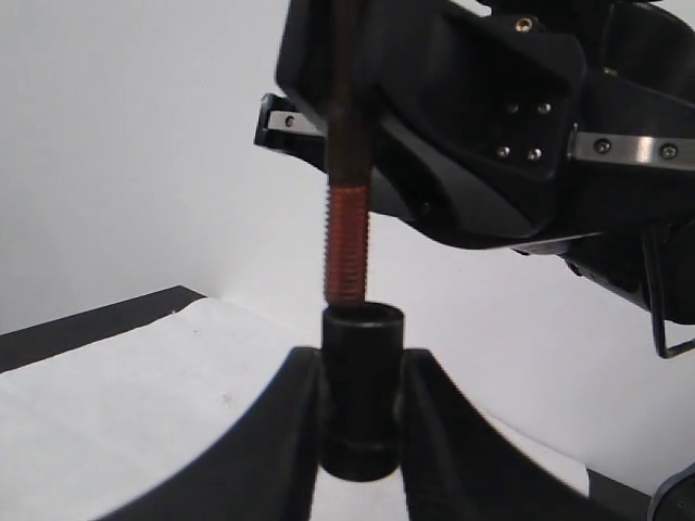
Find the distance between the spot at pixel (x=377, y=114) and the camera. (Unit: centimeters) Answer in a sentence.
The camera sees the spot at pixel (x=377, y=114) at a depth of 10.3cm.
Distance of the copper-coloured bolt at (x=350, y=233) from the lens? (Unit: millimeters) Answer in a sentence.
The copper-coloured bolt at (x=350, y=233) is at a depth of 106mm.
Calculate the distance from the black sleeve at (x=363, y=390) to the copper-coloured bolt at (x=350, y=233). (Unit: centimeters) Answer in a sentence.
The estimated distance from the copper-coloured bolt at (x=350, y=233) to the black sleeve at (x=363, y=390) is 3.1cm.
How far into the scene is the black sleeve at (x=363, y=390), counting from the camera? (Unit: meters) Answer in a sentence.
The range from the camera to the black sleeve at (x=363, y=390) is 0.104m.
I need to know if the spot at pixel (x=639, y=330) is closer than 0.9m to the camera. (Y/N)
Y
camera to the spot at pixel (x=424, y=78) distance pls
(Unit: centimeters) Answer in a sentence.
The spot at pixel (x=424, y=78) has a depth from the camera of 10.8cm.
